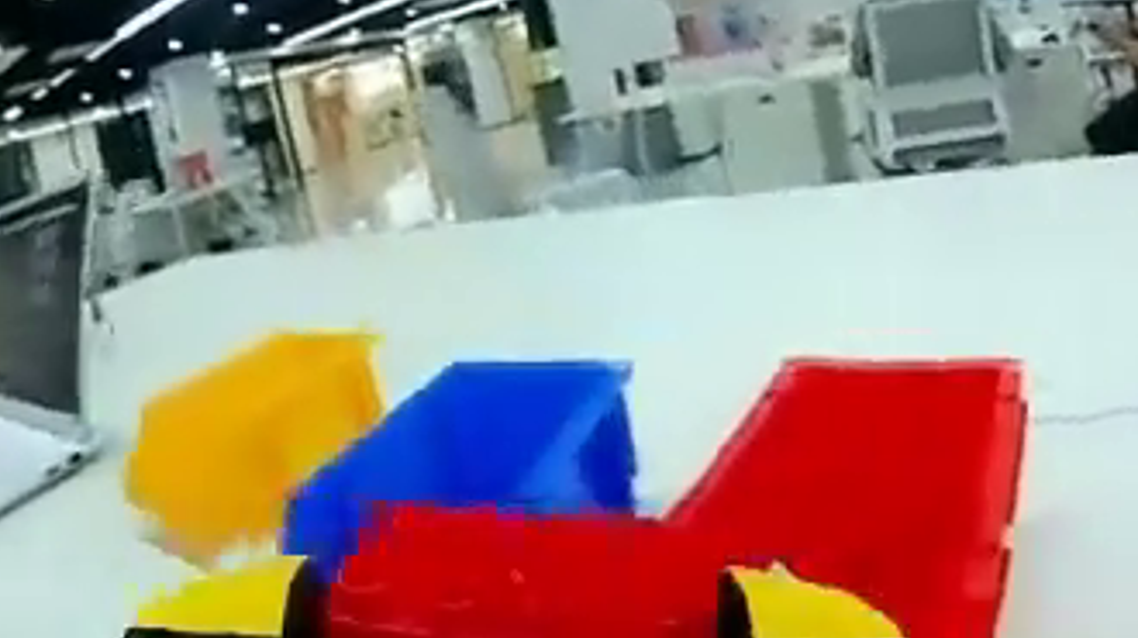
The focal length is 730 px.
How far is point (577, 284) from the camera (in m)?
0.770
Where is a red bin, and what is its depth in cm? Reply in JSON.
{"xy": [877, 450], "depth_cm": 27.3}
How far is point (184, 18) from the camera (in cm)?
477.9
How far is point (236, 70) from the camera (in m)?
4.836
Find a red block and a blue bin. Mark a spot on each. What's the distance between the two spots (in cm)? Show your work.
Red block: pixel (515, 612), depth: about 9.7 cm
Blue bin: pixel (463, 432), depth: about 38.9 cm
Offset across the image: about 6.1 cm
Depth offset = 38.9 - 9.7 = 29.2 cm
Distance = sqrt(offset across the image^2 + depth offset^2) = sqrt(6.1^2 + 29.2^2) = 29.8 cm
